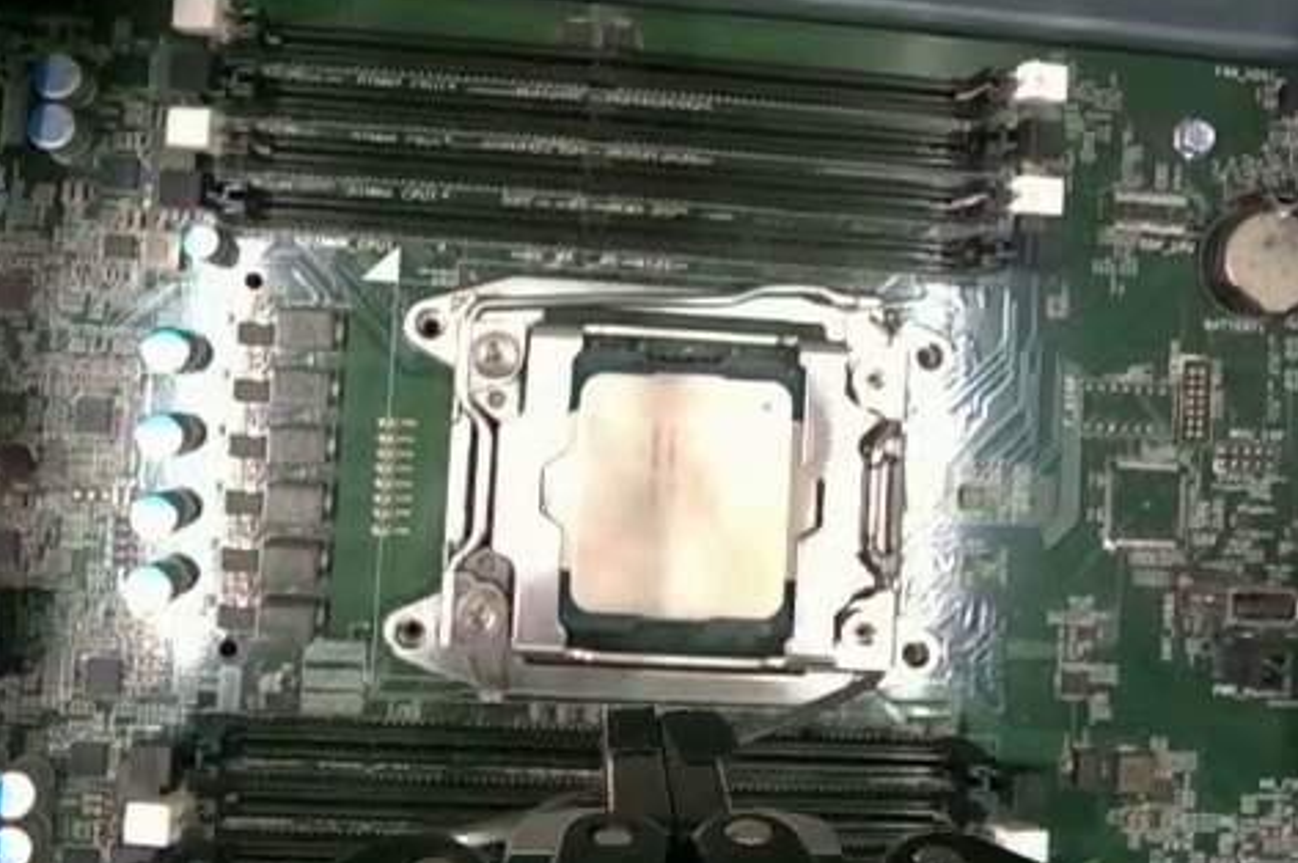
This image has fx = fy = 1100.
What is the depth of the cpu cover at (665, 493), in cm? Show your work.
Physical size ~ 8.3 cm
Endpoints: (448, 483), (904, 505)
Apparent size = sqrt((904 - 448)**2 + (505 - 483)**2) = 457 px
Distance = focal length * physical size / apparent size = 1100 * 8.3 / 457 = 20.0 cm
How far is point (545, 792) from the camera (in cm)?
19.7
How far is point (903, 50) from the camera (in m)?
0.21
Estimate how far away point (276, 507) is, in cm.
19.0
